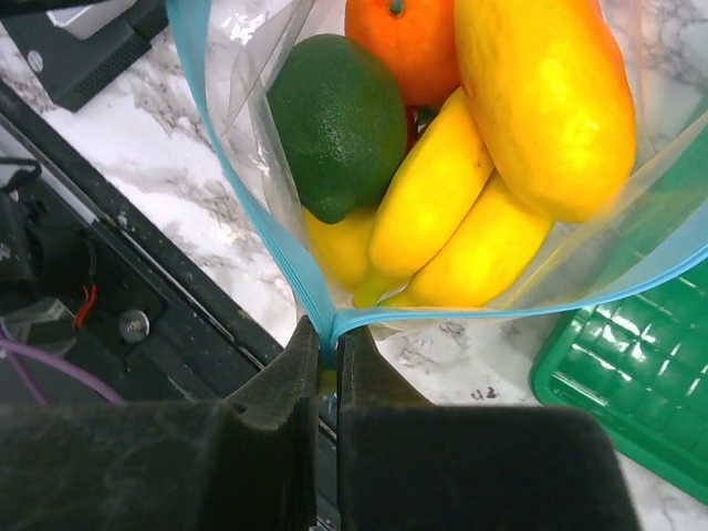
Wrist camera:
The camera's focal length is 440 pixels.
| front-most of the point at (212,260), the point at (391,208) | The point at (391,208) |
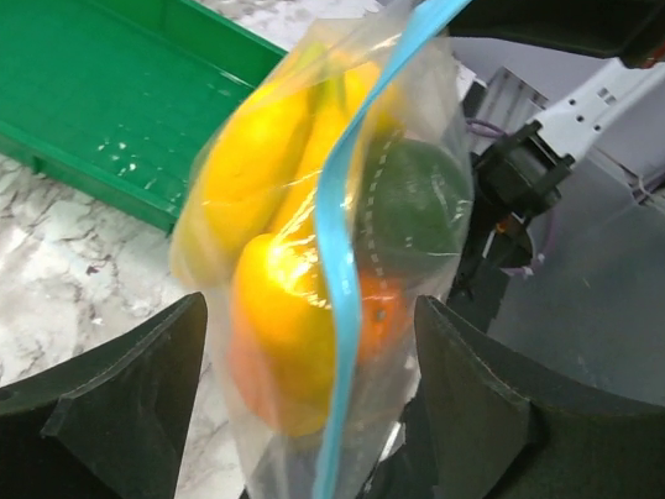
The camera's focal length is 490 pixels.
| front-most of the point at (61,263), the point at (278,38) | The point at (61,263) |
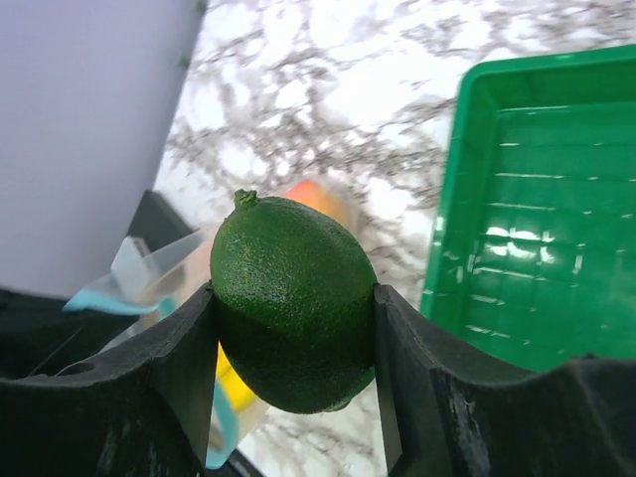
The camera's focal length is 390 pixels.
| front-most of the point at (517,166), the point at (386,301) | The point at (386,301) |
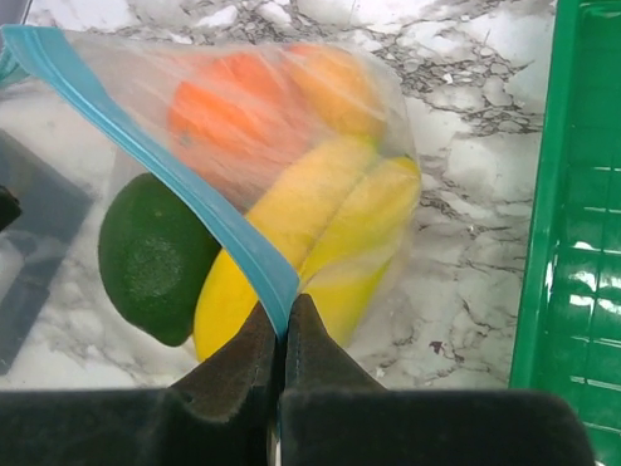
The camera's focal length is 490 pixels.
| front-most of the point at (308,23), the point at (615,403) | The point at (615,403) |
